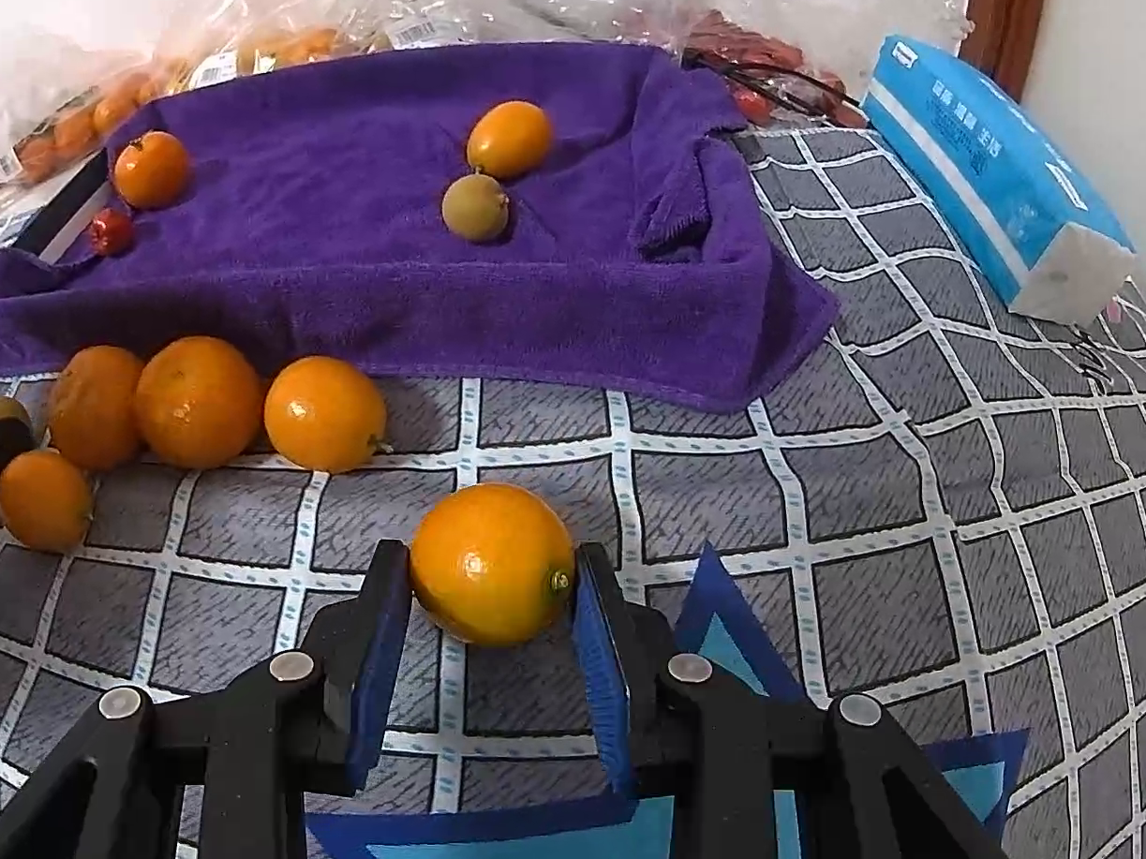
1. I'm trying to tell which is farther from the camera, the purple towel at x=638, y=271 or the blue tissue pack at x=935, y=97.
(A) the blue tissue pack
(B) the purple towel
A
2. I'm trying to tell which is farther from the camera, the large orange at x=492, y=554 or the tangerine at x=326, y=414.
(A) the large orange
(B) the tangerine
B
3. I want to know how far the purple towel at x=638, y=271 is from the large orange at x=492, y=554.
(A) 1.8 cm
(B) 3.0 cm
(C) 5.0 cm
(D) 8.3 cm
D
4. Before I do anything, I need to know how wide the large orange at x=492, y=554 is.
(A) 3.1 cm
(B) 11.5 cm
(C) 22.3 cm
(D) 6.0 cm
A
